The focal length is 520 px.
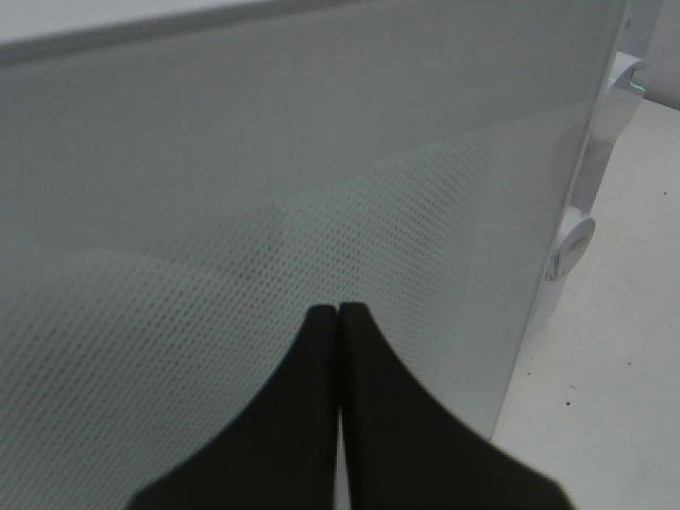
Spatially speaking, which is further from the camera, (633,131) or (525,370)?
(633,131)

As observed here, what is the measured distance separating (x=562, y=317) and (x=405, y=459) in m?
0.345

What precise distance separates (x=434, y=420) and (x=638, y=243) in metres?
0.425

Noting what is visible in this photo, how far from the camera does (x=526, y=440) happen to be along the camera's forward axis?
30.7 centimetres

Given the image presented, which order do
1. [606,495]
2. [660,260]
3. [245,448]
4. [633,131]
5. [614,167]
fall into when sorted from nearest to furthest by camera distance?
1. [245,448]
2. [606,495]
3. [660,260]
4. [614,167]
5. [633,131]

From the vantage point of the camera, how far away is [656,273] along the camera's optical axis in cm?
40.2

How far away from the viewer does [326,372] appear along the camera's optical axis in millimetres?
89

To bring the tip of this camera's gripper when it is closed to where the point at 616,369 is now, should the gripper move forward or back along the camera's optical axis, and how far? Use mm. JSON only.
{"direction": "forward", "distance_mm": 215}

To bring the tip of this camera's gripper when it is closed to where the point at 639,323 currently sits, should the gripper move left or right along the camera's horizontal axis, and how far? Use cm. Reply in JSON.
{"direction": "right", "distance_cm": 20.7}

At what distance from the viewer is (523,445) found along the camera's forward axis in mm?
305

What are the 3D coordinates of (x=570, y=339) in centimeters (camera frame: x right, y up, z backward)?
(15.6, -7.2, -35.5)

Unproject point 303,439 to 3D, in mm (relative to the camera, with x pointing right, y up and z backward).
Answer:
(-5, -27, -69)

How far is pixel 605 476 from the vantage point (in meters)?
0.289

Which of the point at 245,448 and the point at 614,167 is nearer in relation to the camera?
the point at 245,448

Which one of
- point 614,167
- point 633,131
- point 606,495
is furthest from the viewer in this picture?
point 633,131

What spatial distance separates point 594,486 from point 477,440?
273 mm

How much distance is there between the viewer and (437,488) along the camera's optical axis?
5.6 centimetres

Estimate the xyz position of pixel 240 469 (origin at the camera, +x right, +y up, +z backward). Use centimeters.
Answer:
(-1.1, -2.8, -6.2)

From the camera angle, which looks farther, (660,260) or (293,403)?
(660,260)

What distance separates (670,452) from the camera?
11.62 inches

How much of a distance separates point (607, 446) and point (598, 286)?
0.131 metres

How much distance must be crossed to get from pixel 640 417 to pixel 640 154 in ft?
1.071

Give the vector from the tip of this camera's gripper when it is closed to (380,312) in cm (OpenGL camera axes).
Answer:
(1.4, 0.5, -5.0)

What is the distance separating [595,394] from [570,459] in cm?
4.7

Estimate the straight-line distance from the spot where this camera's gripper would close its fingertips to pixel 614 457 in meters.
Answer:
0.252

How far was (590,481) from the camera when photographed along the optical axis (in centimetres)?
28.8

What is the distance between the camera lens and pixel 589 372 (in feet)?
1.098
